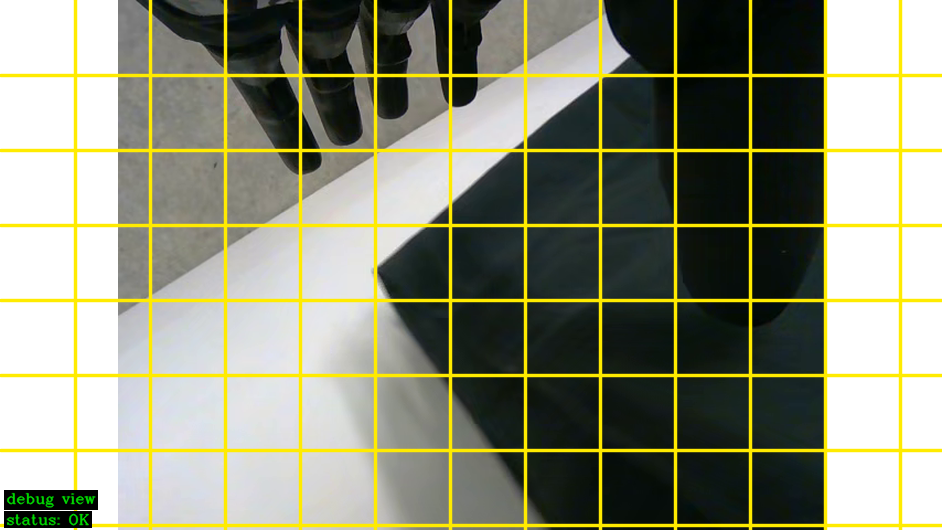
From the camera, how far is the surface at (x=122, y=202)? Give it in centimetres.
53.9
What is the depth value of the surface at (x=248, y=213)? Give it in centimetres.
61.6
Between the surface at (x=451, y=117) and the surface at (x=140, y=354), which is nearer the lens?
surface at (x=140, y=354)
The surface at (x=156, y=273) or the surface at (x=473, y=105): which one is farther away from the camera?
surface at (x=473, y=105)
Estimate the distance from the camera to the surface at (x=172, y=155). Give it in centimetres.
55.1
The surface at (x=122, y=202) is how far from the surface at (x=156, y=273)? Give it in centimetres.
9.8
